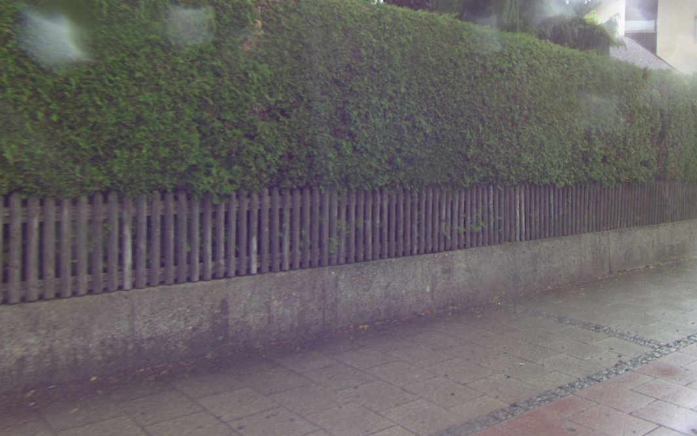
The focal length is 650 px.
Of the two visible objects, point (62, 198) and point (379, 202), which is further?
point (379, 202)

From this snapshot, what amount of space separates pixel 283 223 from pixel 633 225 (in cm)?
528

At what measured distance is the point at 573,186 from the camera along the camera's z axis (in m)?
7.28

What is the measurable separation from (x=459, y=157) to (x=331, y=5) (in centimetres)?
180

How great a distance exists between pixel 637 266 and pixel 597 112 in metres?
2.05

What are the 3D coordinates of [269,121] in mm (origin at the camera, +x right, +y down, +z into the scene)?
(-549, -657, 4555)

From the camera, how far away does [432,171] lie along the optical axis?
5669 mm

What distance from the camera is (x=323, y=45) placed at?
15.6 ft

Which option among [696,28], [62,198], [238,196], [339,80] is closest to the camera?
[62,198]

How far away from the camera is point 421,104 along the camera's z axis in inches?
214

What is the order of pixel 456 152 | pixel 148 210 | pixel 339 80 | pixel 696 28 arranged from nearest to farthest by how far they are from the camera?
1. pixel 148 210
2. pixel 339 80
3. pixel 456 152
4. pixel 696 28

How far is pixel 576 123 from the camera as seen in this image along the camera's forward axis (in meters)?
7.04

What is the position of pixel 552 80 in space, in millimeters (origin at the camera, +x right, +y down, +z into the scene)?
(2120, -1376, 6692)

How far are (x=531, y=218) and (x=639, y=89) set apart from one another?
258cm

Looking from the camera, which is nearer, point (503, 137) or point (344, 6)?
point (344, 6)

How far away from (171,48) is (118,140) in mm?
658

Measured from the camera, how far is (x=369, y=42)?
16.5 feet

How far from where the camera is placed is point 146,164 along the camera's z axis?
401 cm

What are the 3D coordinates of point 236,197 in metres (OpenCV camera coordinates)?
(-0.76, -0.14, 4.47)

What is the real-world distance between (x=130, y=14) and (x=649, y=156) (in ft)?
22.4

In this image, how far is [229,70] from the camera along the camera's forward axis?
4256mm

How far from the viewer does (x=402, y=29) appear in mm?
5283

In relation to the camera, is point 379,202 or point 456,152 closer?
point 379,202
